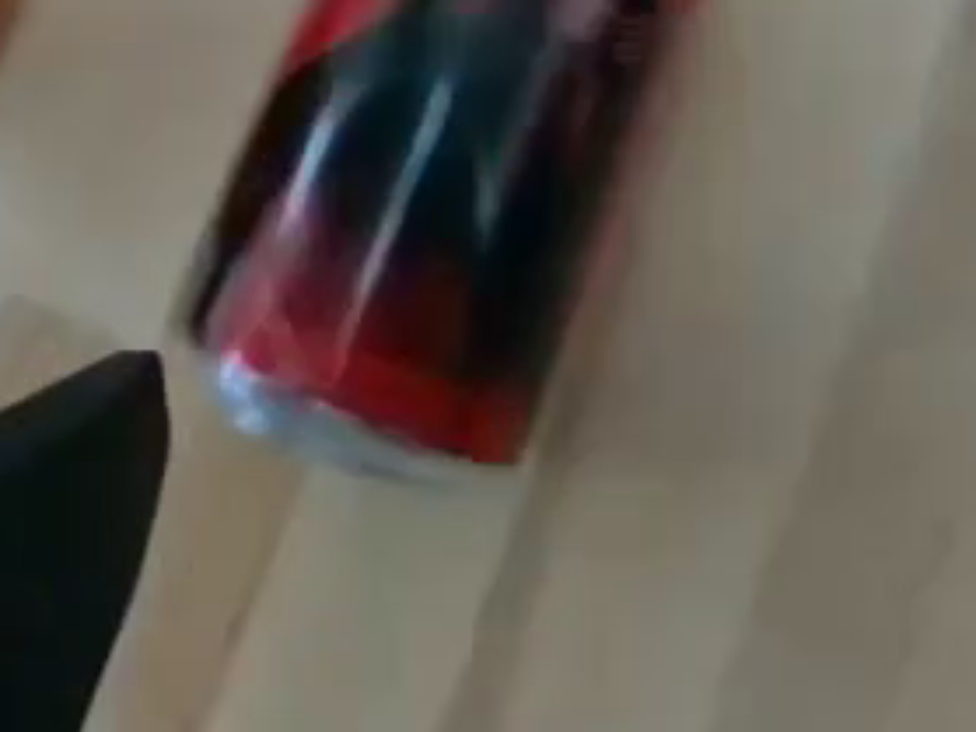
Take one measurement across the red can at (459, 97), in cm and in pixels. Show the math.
Actual span ≈ 5.7 cm
Endpoints: (294, 33), (620, 160)
Span in the image = √((620 - 294)² + (160 - 33)²) = 350 px
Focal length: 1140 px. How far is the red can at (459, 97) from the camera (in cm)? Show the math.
Depth = focal length · actual span / span in the image = 1140 · 5.7 / 350 = 18.6 cm
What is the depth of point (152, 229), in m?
0.254
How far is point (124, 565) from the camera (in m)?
0.096
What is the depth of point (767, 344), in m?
0.218
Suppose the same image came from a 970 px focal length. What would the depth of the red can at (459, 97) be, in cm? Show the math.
Depth = focal length · actual span / span in the image = 970 · 5.7 / 350 = 15.8 cm
